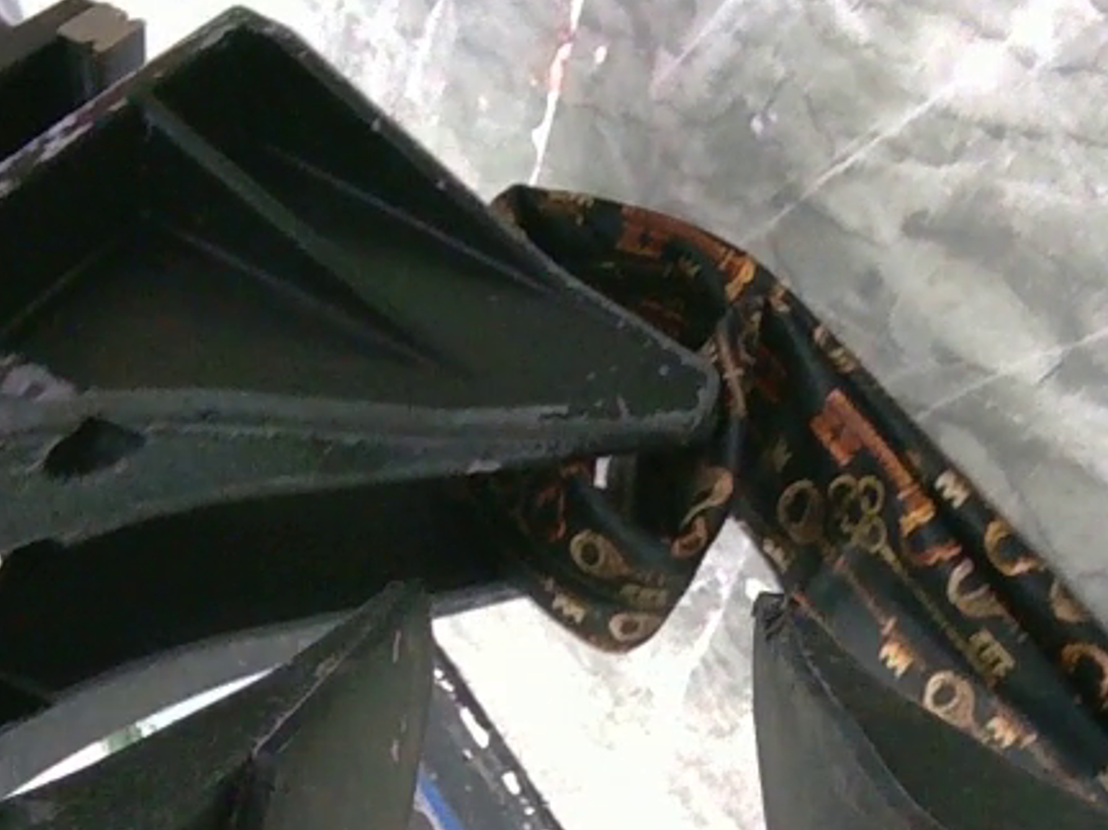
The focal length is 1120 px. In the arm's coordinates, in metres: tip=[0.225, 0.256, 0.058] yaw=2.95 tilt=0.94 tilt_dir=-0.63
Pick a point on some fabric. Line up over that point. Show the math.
Fabric: at (924, 582)
Going straight down, the gripper lands at: (801, 509)
Error right in the image ≈ 0.023 m
Error up in the image ≈ -0.002 m
Image right, in the arm's axes = (cos(yaw), sin(yaw)) = (cos(2.95), sin(2.95)) = (-0.982, 0.190)
Image up, in the arm's axes = (-sin(yaw), cos(yaw)) = (-0.190, -0.982)
Move = error right · image right + error up · image up = 0.023 · (-0.982, 0.190) + (-0.002) · (-0.190, -0.982) = (-0.022, 0.006) m
New position = tip + move = (0.225, 0.256) + (-0.022, 0.006) = (0.203, 0.262) m
Length of the move = √((-0.022)² + 0.006²) = 0.023 m
Lined up already (within 0.02 m)? 0.023 ≥ 0.02, so no
